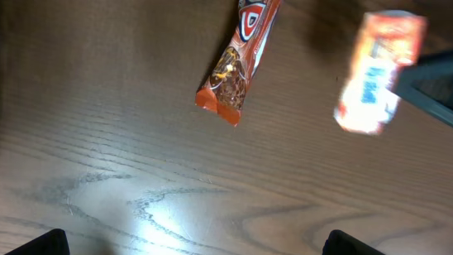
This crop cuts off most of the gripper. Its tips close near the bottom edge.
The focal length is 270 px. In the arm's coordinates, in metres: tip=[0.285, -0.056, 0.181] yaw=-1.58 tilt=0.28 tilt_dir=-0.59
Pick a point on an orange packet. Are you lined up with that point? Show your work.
Orange packet: at (393, 28)
Spot straight below the gripper: (164, 142)
Error right in the picture ≈ 0.149 m
Error up in the picture ≈ 0.096 m
Picture right, in the arm's axes = (cos(yaw), sin(yaw)) = (cos(-1.58), sin(-1.58)) = (-0.009, -1.000)
Picture up, in the arm's axes = (-sin(yaw), cos(yaw)) = (1.000, -0.009)
Move = error right × picture right + error up × picture up = 0.149 × (-0.009, -1.000) + 0.096 × (1.000, -0.009) = (0.095, -0.150) m
New position = tip + move = (0.285, -0.056) + (0.095, -0.150) = (0.380, -0.206) m
Distance to move = √(0.095² + (-0.150)²) = 0.178 m
Lined up (within 0.02 m)? 0.178 ≥ 0.02, so no
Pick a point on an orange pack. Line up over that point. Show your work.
Orange pack: at (221, 95)
Spot straight below the gripper: (164, 142)
Error right in the picture ≈ 0.053 m
Error up in the picture ≈ 0.048 m
Picture right, in the arm's axes = (cos(yaw), sin(yaw)) = (cos(-1.58), sin(-1.58)) = (-0.009, -1.000)
Picture up, in the arm's axes = (-sin(yaw), cos(yaw)) = (1.000, -0.009)
Move = error right × picture right + error up × picture up = 0.053 × (-0.009, -1.000) + 0.048 × (1.000, -0.009) = (0.048, -0.053) m
New position = tip + move = (0.285, -0.056) + (0.048, -0.053) = (0.333, -0.109) m
Distance to move = √(0.048² + (-0.053)²) = 0.072 m
Lined up to begin with (within 0.02 m)? 0.072 ≥ 0.02, so no
